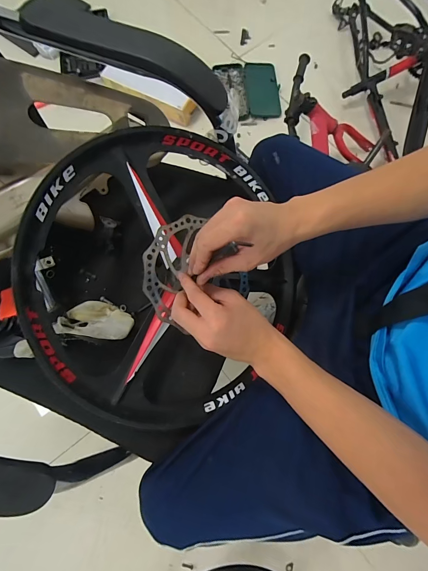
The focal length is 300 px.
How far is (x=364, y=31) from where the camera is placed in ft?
3.619

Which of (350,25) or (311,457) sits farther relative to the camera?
(350,25)

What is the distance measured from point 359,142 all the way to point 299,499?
108.7 centimetres

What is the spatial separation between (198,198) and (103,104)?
195mm

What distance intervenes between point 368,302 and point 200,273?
0.888 feet

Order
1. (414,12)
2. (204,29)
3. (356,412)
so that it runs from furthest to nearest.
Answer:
(204,29)
(414,12)
(356,412)

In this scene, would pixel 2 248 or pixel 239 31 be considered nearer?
pixel 2 248

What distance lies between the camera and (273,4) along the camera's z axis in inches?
50.19

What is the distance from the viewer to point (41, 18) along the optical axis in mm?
380

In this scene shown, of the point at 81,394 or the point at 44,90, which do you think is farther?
the point at 44,90

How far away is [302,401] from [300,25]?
1527 mm

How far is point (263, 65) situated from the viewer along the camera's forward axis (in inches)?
46.77

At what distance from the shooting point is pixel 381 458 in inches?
10.68

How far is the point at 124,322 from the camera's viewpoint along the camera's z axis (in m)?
0.434

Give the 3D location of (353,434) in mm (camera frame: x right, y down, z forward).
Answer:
(134, 143, 286)

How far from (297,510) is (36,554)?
760 millimetres

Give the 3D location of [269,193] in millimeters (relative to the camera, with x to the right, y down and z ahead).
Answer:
(94, -154, 507)

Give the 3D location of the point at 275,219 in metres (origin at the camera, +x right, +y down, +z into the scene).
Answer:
(0.064, -0.068, 0.313)

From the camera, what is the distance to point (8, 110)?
38.7cm

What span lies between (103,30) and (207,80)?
0.452 feet

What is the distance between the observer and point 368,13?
1.143 metres

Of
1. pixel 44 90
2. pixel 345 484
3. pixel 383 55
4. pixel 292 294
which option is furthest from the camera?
pixel 383 55

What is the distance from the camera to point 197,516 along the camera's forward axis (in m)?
0.364
